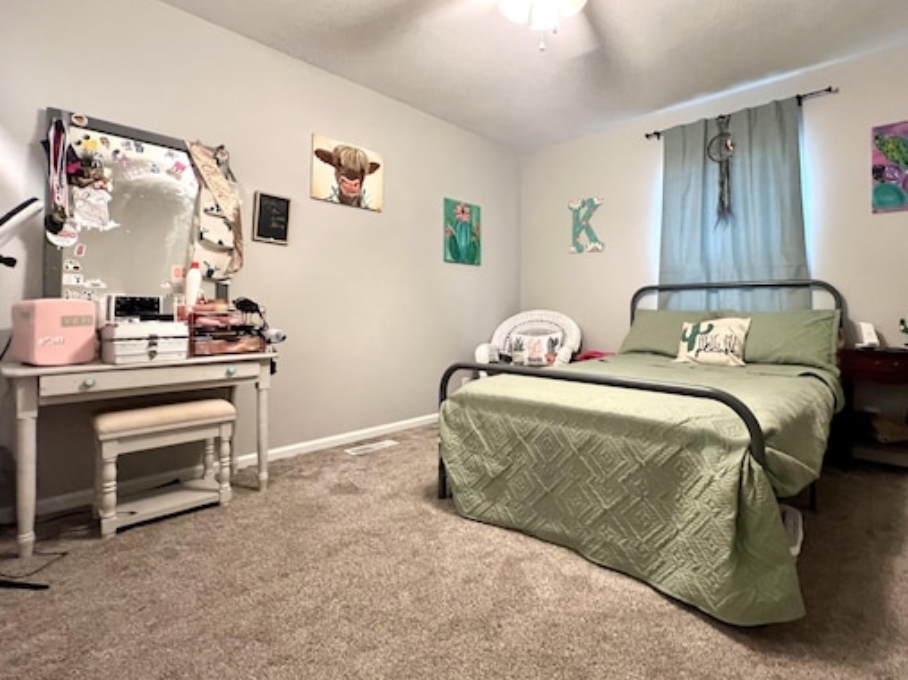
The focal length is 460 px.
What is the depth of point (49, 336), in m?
1.754
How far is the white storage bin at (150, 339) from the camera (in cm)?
189.9
